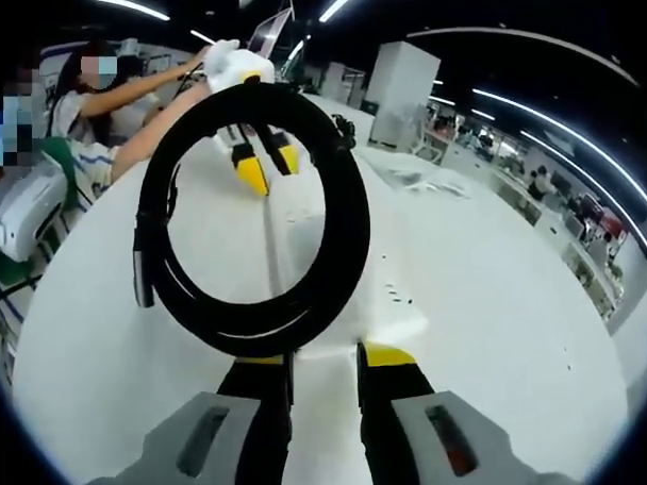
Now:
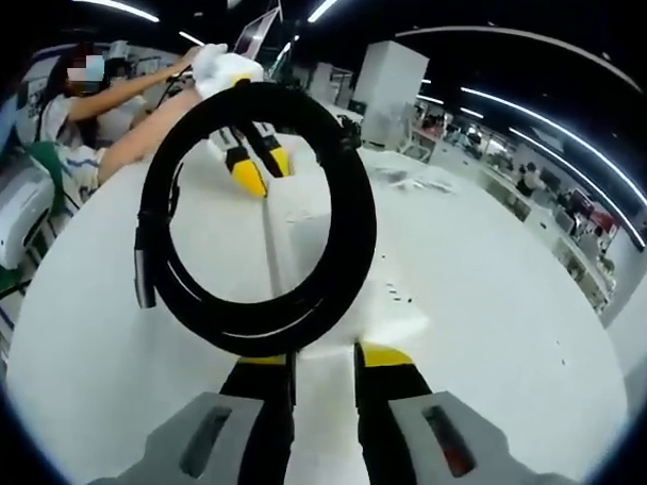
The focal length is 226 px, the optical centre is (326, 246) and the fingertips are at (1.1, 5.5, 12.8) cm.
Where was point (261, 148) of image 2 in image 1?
[270, 145]
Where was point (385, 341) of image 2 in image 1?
[389, 341]
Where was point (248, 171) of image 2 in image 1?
[252, 169]
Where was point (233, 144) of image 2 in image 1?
[240, 140]
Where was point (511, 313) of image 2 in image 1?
[518, 316]
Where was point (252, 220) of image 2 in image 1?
[254, 219]
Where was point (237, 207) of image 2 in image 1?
[240, 206]
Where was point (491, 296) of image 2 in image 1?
[499, 299]
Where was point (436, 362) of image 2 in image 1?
[439, 362]
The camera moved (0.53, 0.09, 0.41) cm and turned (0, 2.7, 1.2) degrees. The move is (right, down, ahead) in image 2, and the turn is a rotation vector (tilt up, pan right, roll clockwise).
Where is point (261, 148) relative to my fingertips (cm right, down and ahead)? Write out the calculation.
Match in image 1: (270, 145)
Lens distortion: small
Corrected for the turn = (270, 145) rotated by (0, -2.7, -1.2) degrees = (256, 145)
Parallax in x = 256 - 261 = -5 px, too small to triangulate
Estimated depth ~ 26.0 cm
Right of the camera ~ -8.3 cm
Down from the camera ~ -12.5 cm
Offset = (right, down, depth) - fingertips = (-8.3, -12.5, 26.0) - (1.1, 5.5, 12.8) = (-9.4, -18.0, 13.2) cm
Between the fingers? no
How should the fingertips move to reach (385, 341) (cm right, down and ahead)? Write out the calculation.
Match in image 1: (389, 341)
Lens distortion: small
Corrected for the turn = (389, 341) rotated by (0, -2.7, -1.2) degrees = (380, 339)
Parallax in x = 380 - 385 = -5 px, too small to triangulate
Estimated depth ~ 14.1 cm
Right of the camera ~ 4.0 cm
Down from the camera ~ 6.5 cm
Offset = (right, down, depth) - fingertips = (4.0, 6.5, 14.1) - (1.1, 5.5, 12.8) = (2.9, 1.0, 1.3) cm
Between the fingers? maybe
